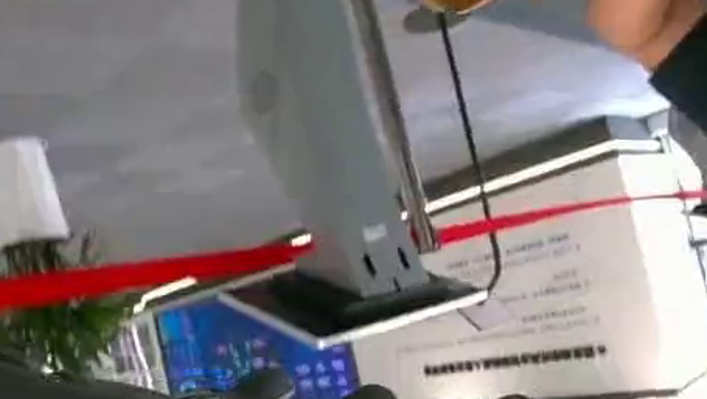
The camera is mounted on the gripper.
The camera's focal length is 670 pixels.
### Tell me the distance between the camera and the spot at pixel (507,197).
Approximately 513 cm

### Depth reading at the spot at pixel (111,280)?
Approximately 114 cm

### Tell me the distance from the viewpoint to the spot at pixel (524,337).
Approximately 498 cm

